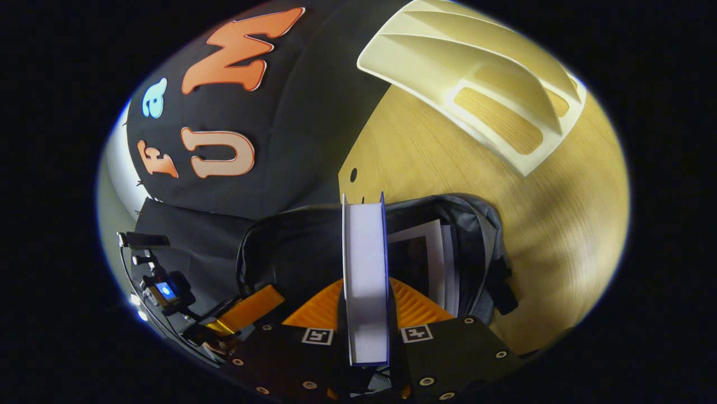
- Okay, pixel <344, 271> versus pixel <483, 92>: which one's closer to the camera?
- Pixel <344, 271>.
- For pixel <479, 196> and pixel <505, 182>, which is farther from the camera?
- Pixel <479, 196>.
- Along the viewing direction, how far away is pixel <231, 248>?
- 78.9 centimetres.
- Would you say pixel <492, 165> sits under 30 centimetres away from the camera?
- Yep.
